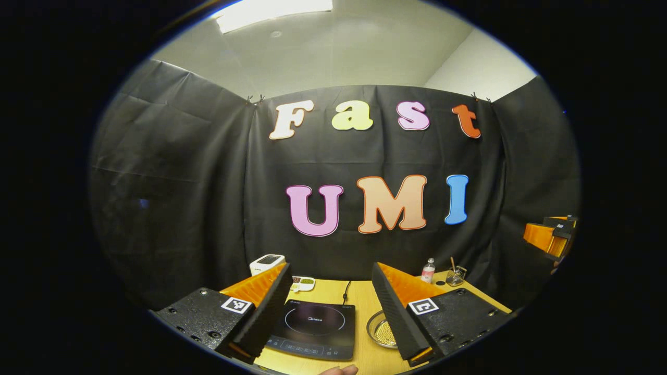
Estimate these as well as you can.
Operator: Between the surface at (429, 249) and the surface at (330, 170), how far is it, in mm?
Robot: 726 millimeters
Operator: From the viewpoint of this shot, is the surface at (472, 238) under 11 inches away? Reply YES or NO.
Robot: NO
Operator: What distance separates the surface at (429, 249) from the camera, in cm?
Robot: 73.3 centimeters
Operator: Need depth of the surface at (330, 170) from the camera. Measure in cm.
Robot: 86.5 centimeters
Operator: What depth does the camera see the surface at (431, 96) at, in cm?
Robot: 78.2 centimeters
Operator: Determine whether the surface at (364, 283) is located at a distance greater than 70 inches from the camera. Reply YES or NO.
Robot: NO
